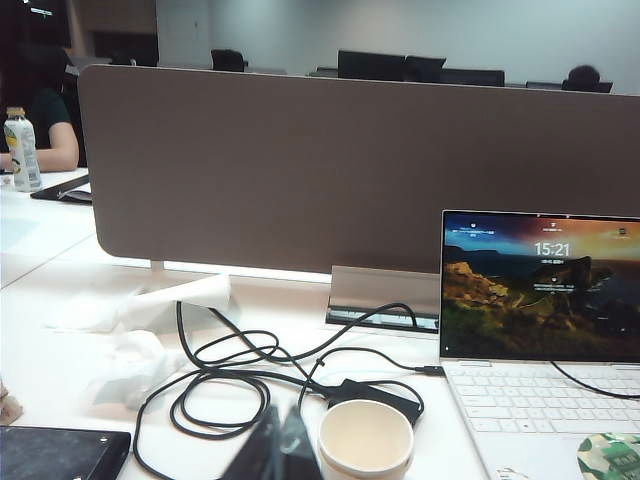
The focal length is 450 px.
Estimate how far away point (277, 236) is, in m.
0.77
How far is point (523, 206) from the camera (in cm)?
71.7
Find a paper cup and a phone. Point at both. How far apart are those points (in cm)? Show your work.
Paper cup: pixel (365, 440), depth ≈ 36.9 cm
Phone: pixel (59, 454), depth ≈ 39.8 cm
Gap across the image ≈ 26.7 cm
Depth gap = 39.8 − 36.9 = 2.9 cm
Straight-line distance = √(gap across the image² + depth gap²) = √(26.7² + 2.9²) = 26.9 cm
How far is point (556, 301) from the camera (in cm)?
60.5
